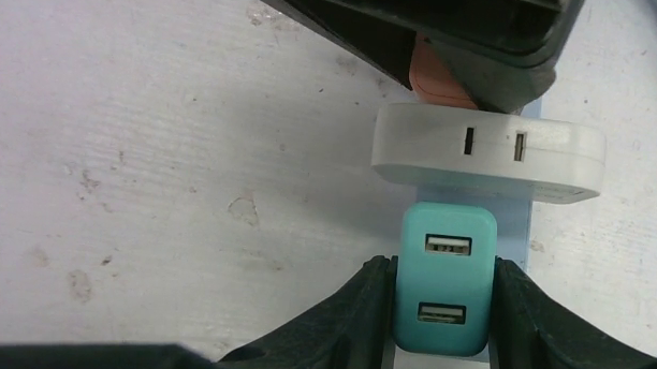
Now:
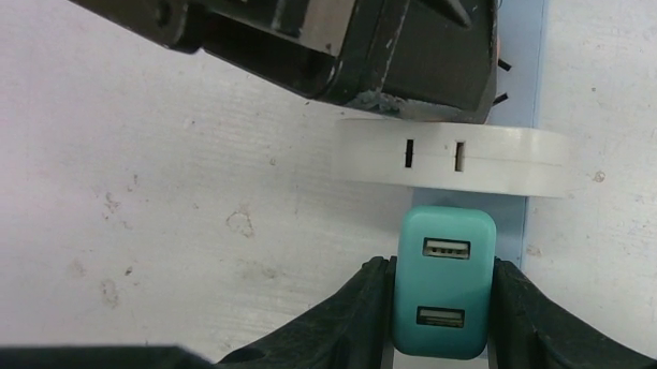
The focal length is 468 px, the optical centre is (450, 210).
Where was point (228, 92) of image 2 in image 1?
[235, 71]
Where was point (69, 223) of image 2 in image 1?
[31, 203]
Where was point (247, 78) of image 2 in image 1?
[257, 59]
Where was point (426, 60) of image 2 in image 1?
moved
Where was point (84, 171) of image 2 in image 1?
[56, 143]
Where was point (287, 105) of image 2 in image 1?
[299, 90]
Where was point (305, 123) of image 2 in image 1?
[318, 110]
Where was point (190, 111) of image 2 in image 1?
[191, 87]
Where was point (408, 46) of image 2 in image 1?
moved
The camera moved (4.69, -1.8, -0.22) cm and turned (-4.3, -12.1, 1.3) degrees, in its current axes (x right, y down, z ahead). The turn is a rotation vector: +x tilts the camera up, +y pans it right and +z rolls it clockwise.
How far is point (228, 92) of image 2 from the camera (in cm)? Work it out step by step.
In image 1: (235, 71)
Lens distortion: small
With the camera's turn undone = (235, 71) rotated by (4.3, 12.1, -1.3) degrees = (339, 47)
Parallax in x = 339 − 228 = 111 px
Pixels from centre = 339 − 450 = -111 px
Depth = (focal length × move right − pixels from centre × move ahead) ÷ parallax = (468 × 4.69 − (-111) × (-0.22)) ÷ 111 = (2194.92 − 24.42) ÷ 111 = 2170.5 ÷ 111 = 19.6 cm
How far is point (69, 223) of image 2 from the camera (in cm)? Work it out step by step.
In image 1: (31, 203)
Lens distortion: too large to triangulate
Estimated depth ≈ 18.8 cm
